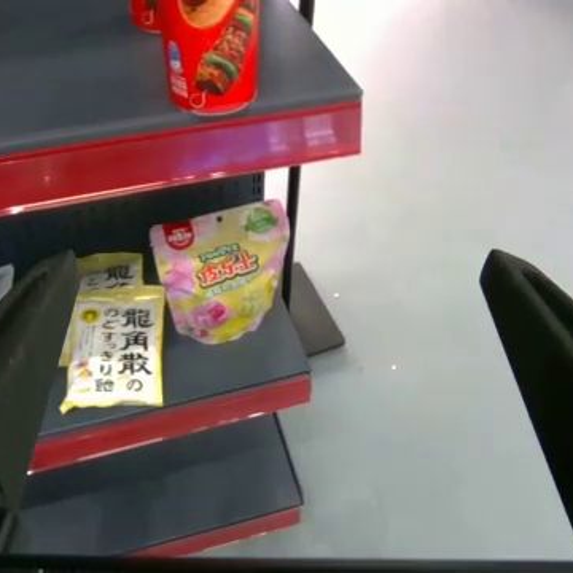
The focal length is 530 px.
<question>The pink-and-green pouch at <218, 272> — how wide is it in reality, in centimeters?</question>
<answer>15.7 centimeters</answer>
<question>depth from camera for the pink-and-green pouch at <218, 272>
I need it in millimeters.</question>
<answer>674 millimeters</answer>
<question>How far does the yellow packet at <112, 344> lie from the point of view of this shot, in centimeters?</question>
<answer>72.8 centimeters</answer>
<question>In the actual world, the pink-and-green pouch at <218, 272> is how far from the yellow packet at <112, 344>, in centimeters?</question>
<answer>18.7 centimeters</answer>
